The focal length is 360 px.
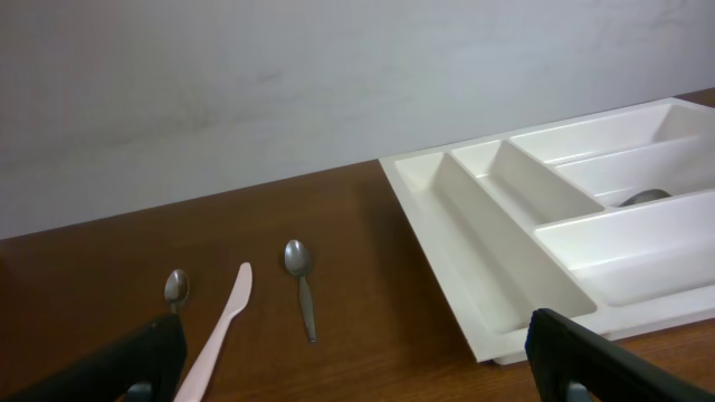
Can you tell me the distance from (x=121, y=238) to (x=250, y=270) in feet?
0.856

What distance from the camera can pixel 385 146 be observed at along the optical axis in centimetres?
63.3

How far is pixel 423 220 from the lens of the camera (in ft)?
1.191

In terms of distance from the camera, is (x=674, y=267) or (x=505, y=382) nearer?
(x=505, y=382)

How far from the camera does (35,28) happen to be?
19.30 inches

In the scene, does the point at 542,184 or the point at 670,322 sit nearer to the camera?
the point at 670,322

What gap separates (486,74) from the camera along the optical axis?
602mm

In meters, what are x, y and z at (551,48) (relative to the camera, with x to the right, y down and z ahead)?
(0.321, -0.256, 0.599)

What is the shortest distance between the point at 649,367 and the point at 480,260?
1.045 feet

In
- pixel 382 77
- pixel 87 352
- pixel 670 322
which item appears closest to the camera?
pixel 670 322

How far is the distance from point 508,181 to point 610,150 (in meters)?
0.184

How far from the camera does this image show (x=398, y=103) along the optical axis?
60.2 centimetres

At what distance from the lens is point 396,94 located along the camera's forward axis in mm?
595

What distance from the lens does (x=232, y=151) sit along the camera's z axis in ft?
1.960

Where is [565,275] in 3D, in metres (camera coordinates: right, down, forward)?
(0.155, 0.055, 0.269)

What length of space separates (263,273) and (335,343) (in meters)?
0.136

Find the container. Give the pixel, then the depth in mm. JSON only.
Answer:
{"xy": [480, 241], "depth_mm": 394}

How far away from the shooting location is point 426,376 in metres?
0.266
